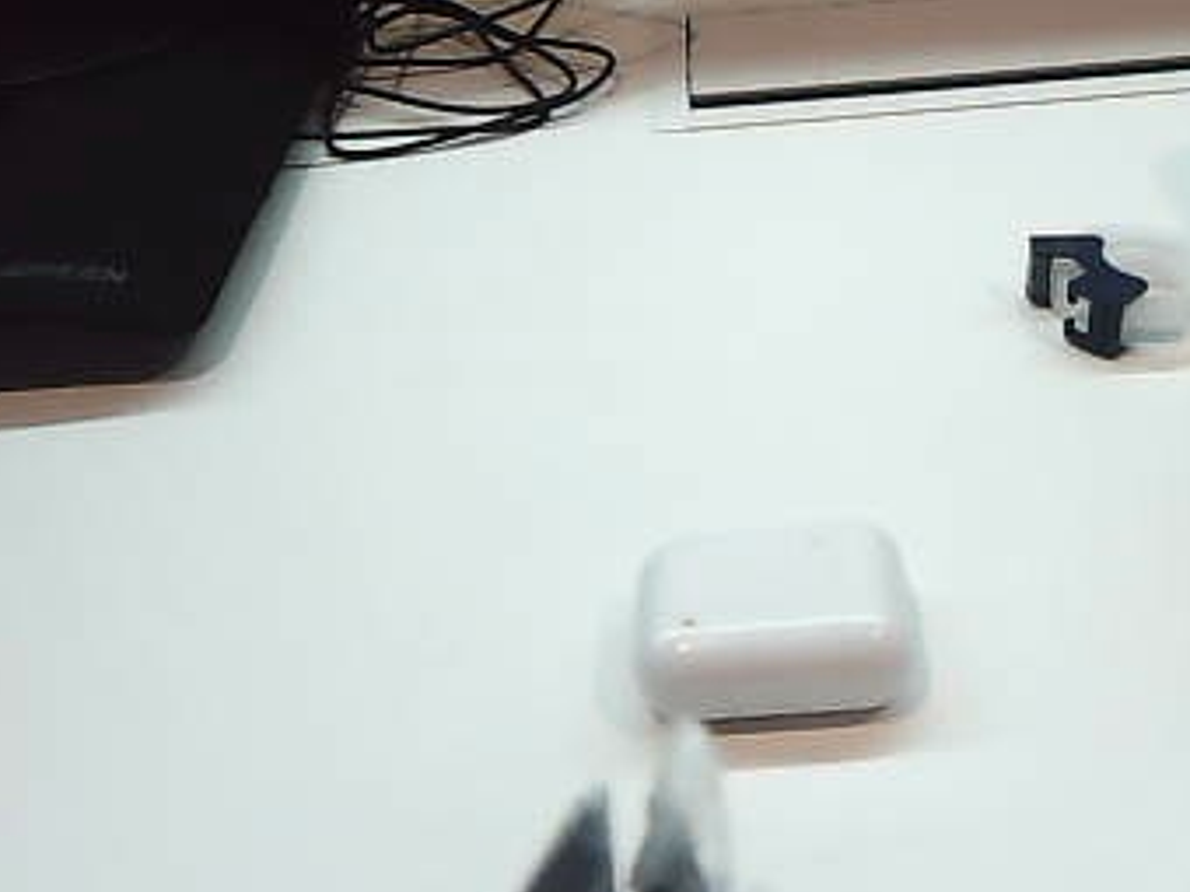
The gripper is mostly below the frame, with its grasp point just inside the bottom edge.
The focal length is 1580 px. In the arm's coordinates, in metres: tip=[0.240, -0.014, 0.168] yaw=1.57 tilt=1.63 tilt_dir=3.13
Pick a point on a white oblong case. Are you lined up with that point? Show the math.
White oblong case: at (778, 624)
Going straight down, the gripper lands: below the picture
Offset right in the picture ≈ -0.002 m
Offset up in the picture ≈ 0.174 m
Picture right, in the arm's axes = (cos(yaw), sin(yaw)) = (cos(1.57), sin(1.57)) = (0.001, 1.000)
Picture up, in the arm's axes = (-sin(yaw), cos(yaw)) = (-1.000, 0.001)
Move = offset right × picture right + offset up × picture up = -0.002 × (0.001, 1.000) + 0.174 × (-1.000, 0.001) = (-0.174, -0.002) m
New position = tip + move = (0.240, -0.014) + (-0.174, -0.002) = (0.066, -0.016) m
Length of the move = √((-0.174)² + (-0.002)²) = 0.174 m
Lined up (within 0.02 m)? 0.174 ≥ 0.02, so no
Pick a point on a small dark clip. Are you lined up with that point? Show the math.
Small dark clip: at (1121, 292)
Going straight down, the gripper lands: below the picture
Offset right in the picture ≈ 0.086 m
Offset up in the picture ≈ 0.298 m
Picture right, in the arm's axes = (cos(yaw), sin(yaw)) = (cos(1.57), sin(1.57)) = (0.001, 1.000)
Picture up, in the arm's axes = (-sin(yaw), cos(yaw)) = (-1.000, 0.001)
Move = offset right × picture right + offset up × picture up = 0.086 × (0.001, 1.000) + 0.298 × (-1.000, 0.001) = (-0.298, 0.086) m
New position = tip + move = (0.240, -0.014) + (-0.298, 0.086) = (-0.058, 0.072) m
Length of the move = √((-0.298)² + 0.086²) = 0.310 m
Lined up (within 0.02 m)? 0.310 ≥ 0.02, so no
